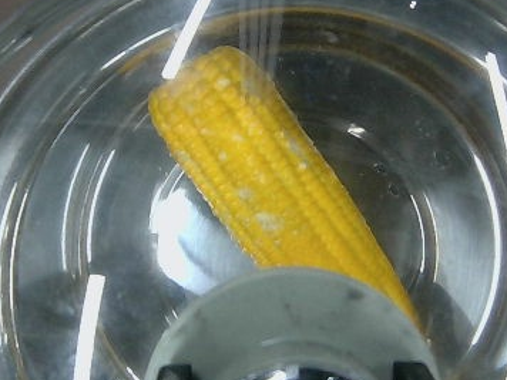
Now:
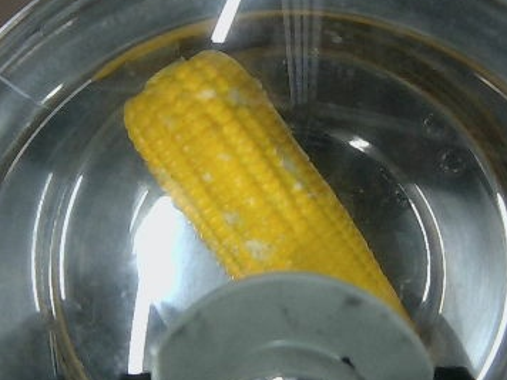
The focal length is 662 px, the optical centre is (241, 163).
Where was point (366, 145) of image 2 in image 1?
[365, 134]
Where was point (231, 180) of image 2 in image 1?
[243, 159]
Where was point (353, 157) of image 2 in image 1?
[353, 145]
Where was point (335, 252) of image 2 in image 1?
[336, 224]
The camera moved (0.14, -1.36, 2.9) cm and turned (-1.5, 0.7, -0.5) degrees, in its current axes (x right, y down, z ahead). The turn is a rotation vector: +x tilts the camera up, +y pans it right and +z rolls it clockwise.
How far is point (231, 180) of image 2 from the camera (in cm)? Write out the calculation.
Same point in image 1: (243, 159)
Lens distortion: small
Without the rotation = (243, 159) rotated by (1.5, -0.7, 0.5) degrees = (235, 142)
Parallax in y = 142 - 180 = -38 px
Pixels from centre = 142 - 163 = -21 px
Depth = (focal length * move down - pixels from centre * move ahead) / parallax = (662 * (-1.36) - (-21) * 2.9) / (-38) = (-900.32 - (-60.9)) / (-38) = -839.42 / (-38) = 22.1 cm
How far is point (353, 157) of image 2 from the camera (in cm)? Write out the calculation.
Same point in image 1: (353, 145)
Lens distortion: small
Without the rotation = (353, 145) rotated by (1.5, -0.7, 0.5) degrees = (345, 129)
Parallax in y = 129 - 157 = -28 px
Pixels from centre = 129 - 163 = -34 px
Depth = (focal length * move down - pixels from centre * move ahead) / parallax = (662 * (-1.36) - (-34) * 2.9) / (-28) = (-900.32 - (-98.6)) / (-28) = -801.72 / (-28) = 28.6 cm
